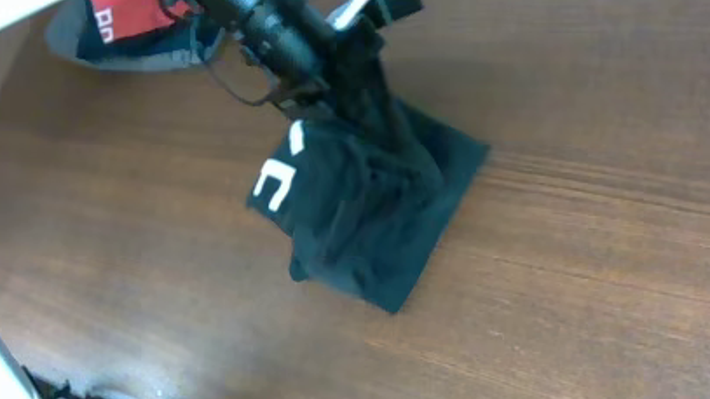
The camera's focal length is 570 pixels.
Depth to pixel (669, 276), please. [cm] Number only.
44.0
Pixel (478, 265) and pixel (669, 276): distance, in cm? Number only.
15.1
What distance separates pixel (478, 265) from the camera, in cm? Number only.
50.5
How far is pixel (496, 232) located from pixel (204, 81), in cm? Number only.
44.9
